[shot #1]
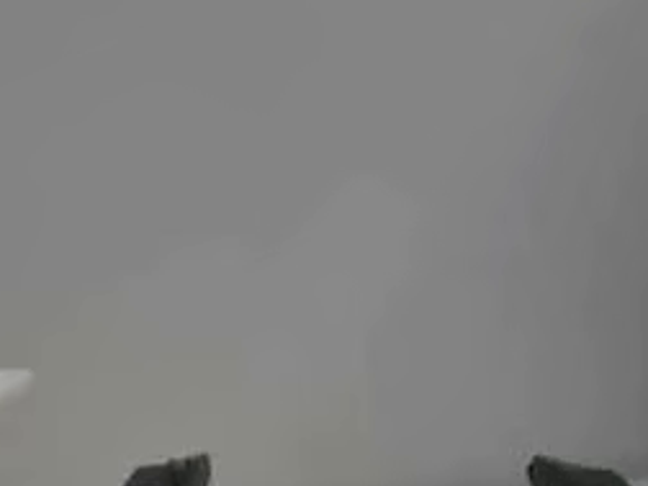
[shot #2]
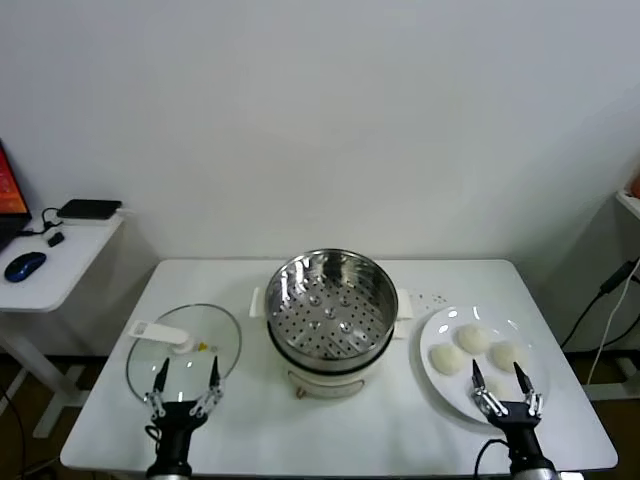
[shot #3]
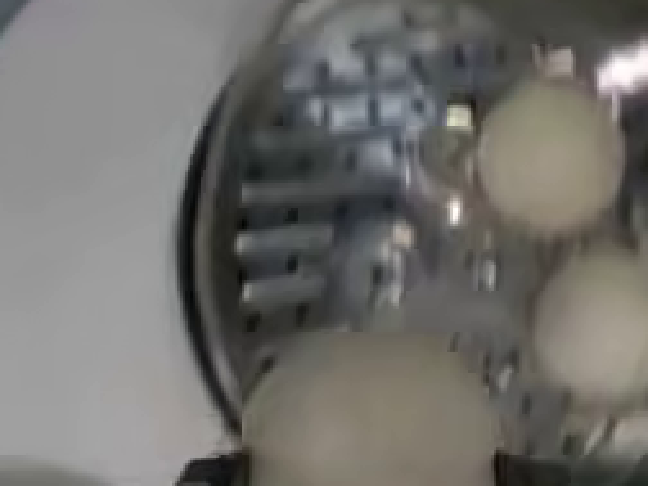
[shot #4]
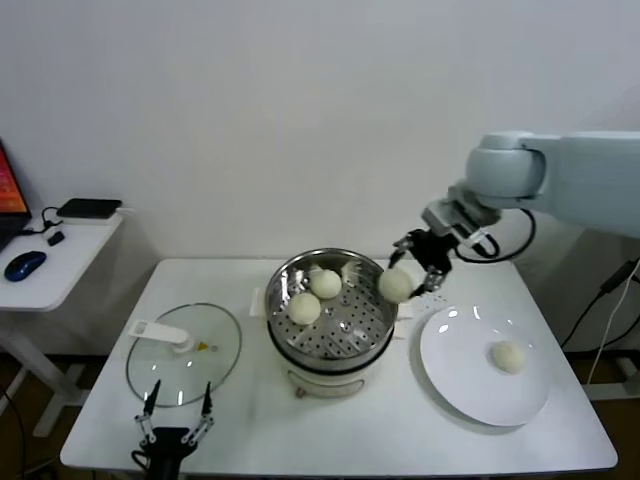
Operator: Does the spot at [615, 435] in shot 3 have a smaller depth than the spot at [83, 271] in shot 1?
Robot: Yes
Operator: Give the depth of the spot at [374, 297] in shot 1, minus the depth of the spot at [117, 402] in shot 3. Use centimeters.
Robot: 17.1cm
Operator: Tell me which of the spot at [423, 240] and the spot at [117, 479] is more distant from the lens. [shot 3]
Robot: The spot at [117, 479]
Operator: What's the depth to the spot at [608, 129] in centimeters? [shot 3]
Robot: Roughly 42.8cm
